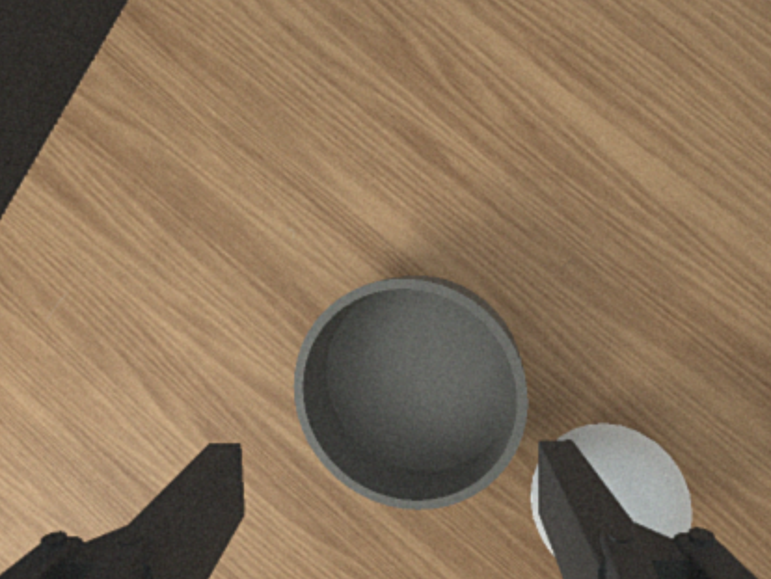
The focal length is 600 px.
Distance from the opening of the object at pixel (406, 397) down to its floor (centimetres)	2.4 centimetres
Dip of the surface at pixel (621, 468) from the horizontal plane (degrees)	51 deg
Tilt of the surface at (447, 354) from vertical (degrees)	90 deg
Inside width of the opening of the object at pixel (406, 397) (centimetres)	8.6 centimetres
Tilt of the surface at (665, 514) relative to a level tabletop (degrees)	40 deg
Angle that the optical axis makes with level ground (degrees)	74 deg
